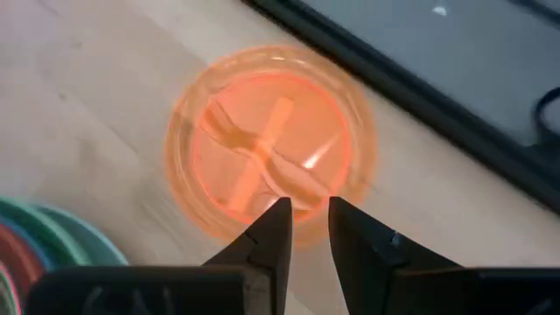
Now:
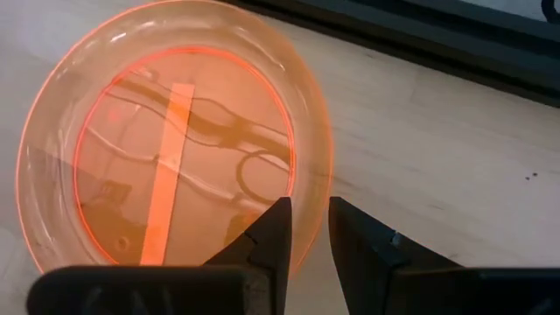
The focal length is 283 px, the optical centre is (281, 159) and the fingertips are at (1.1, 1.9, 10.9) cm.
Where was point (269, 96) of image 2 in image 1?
[341, 125]
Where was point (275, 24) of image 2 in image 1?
[356, 83]
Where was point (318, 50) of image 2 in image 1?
[378, 107]
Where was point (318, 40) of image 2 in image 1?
[380, 102]
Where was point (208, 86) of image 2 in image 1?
[302, 105]
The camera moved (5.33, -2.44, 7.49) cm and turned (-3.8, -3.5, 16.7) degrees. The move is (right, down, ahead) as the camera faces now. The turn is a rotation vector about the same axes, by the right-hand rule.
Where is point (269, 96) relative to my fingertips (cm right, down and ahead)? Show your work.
Same point in image 1: (341, 125)
Lens distortion: small
With the camera's turn undone = (341, 125) rotated by (3.8, 3.5, -16.7) degrees = (344, 87)
Disparity in x = 344 - 269 = 75 px
Pixels from centre = 344 - 281 = 63 px
Depth = (focal length * move right - pixels from centre * move ahead) / disparity = (283 * 5.33 - 63 * 7.49) / 75 = (1508.39 - 471.87) / 75 = 1036.52 / 75 = 13.8 cm
Right of the camera = (x - centre x) * depth / focal length = (269 - 281) * 13.8 / 283 = -0.6 cm
Down from the camera = (y - centre y) * depth / focal length = (96 - 159) * 13.8 / 283 = -3.1 cm
From the fingertips = (right, down, depth) - fingertips = (-0.6, -3.1, 13.8) - (1.1, 1.9, 10.9) = (-1.7, -5.0, 2.9) cm
Is that point where the fingertips would close? no
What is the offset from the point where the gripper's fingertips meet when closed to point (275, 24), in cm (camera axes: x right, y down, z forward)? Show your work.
Same point in image 1: (356, 83)
Lens distortion: small
With the camera's turn undone = (356, 83) rotated by (3.8, 3.5, -16.7) degrees = (348, 40)
Disparity in x = 348 - 275 = 73 px
Pixels from centre = 348 - 281 = 67 px
Depth = (focal length * move right - pixels from centre * move ahead) / disparity = (283 * 5.33 - 67 * 7.49) / 73 = (1508.39 - 501.83) / 73 = 1006.56 / 73 = 13.8 cm
Right of the camera = (x - centre x) * depth / focal length = (275 - 281) * 13.8 / 283 = -0.3 cm
Down from the camera = (y - centre y) * depth / focal length = (24 - 159) * 13.8 / 283 = -6.6 cm
From the fingertips = (right, down, depth) - fingertips = (-0.3, -6.6, 13.8) - (1.1, 1.9, 10.9) = (-1.4, -8.5, 2.9) cm
Is that point where the fingertips would close? no
